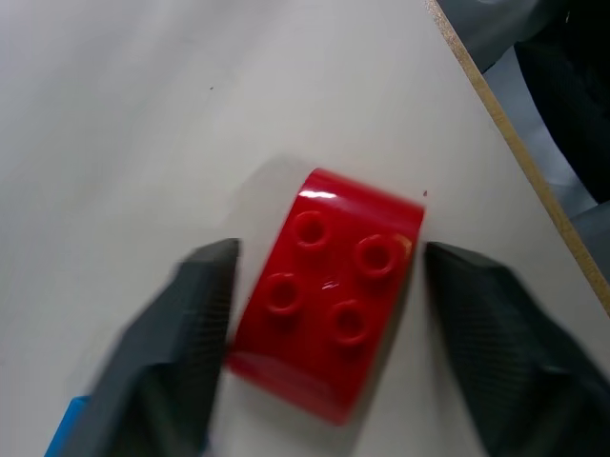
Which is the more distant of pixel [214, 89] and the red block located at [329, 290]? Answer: pixel [214, 89]
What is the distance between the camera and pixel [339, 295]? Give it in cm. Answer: 8.4
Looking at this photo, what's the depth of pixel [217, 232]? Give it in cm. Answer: 11.1
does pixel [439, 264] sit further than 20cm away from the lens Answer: nope
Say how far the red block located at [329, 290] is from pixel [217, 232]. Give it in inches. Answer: 1.7
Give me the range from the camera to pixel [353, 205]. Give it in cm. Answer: 9.3
